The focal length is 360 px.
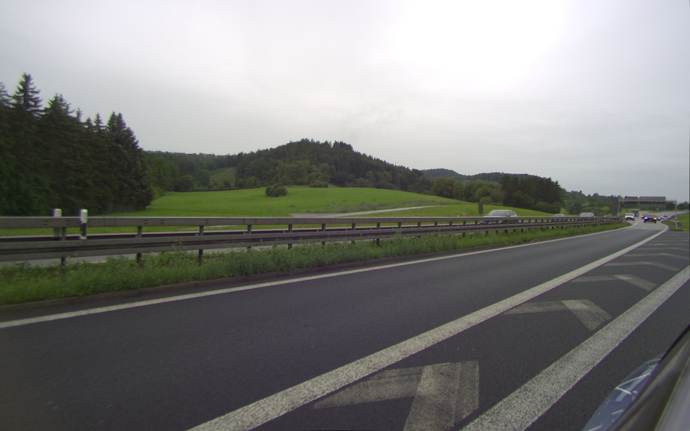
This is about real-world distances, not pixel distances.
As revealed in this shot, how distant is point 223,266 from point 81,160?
53.5 meters

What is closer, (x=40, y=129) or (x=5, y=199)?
(x=5, y=199)

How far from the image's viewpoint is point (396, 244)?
12.0 metres

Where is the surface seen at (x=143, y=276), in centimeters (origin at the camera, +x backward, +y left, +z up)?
(-674, 371, -118)

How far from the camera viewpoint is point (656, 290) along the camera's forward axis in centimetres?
690

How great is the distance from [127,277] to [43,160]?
154 feet

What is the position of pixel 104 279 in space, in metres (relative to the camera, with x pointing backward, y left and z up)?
(-6.26, 4.15, -1.15)

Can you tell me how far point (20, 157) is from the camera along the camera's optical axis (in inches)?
1621

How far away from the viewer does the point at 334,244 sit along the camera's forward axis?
11037mm

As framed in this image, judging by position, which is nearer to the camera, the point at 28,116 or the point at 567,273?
the point at 567,273

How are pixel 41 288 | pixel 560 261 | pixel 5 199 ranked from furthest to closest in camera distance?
pixel 5 199, pixel 560 261, pixel 41 288

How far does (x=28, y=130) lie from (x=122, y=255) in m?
46.1

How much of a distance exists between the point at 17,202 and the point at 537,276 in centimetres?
5010

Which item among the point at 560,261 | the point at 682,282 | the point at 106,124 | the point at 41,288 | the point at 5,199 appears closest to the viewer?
the point at 41,288

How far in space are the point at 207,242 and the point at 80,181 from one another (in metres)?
55.2

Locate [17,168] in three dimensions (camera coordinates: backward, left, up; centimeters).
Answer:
(-3945, 3575, 450)

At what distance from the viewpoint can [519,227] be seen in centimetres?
2166

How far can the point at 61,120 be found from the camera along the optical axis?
46.1m

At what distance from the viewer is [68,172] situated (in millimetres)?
45210

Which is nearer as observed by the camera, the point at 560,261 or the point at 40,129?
the point at 560,261

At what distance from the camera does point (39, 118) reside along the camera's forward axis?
139ft

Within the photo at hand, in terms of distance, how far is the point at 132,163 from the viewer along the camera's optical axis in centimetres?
6215

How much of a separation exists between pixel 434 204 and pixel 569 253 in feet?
177
